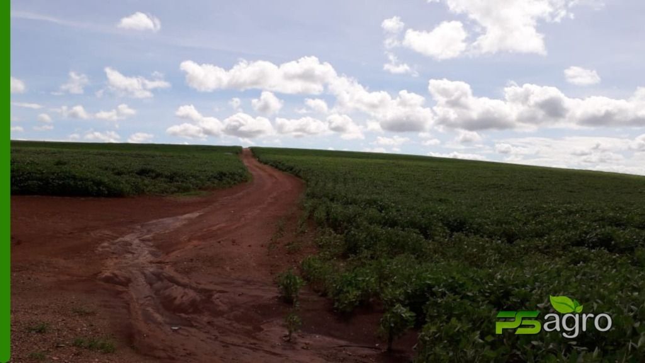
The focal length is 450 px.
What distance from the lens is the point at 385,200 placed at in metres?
17.5

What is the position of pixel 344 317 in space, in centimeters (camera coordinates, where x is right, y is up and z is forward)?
(38, -229, 751)

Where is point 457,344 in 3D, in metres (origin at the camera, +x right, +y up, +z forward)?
(1.49, -1.80, 4.93)

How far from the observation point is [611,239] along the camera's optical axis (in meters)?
12.2

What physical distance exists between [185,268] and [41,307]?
11.2ft

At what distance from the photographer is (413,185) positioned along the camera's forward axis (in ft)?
91.1

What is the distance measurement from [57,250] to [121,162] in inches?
807

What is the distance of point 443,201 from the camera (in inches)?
768

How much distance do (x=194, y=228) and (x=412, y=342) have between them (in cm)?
935

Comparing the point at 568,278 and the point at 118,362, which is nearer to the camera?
the point at 118,362

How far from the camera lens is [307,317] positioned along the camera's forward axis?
24.7ft

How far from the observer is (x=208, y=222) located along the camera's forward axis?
15125 millimetres

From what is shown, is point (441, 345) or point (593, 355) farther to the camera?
point (441, 345)

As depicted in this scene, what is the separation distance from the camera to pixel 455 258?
10016 mm

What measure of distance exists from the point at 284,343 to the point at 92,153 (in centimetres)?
4658

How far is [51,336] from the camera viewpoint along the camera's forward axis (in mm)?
5699

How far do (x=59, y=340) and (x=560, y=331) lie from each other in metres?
5.93

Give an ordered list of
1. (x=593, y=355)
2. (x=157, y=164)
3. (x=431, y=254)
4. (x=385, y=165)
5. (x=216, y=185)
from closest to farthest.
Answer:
(x=593, y=355), (x=431, y=254), (x=216, y=185), (x=157, y=164), (x=385, y=165)

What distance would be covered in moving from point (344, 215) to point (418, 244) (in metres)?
3.52

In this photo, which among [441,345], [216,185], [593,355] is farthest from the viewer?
[216,185]

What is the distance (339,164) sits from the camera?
4800 cm

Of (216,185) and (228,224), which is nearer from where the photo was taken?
(228,224)

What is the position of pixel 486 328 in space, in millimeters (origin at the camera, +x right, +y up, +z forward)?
(1881, -1679, 5117)
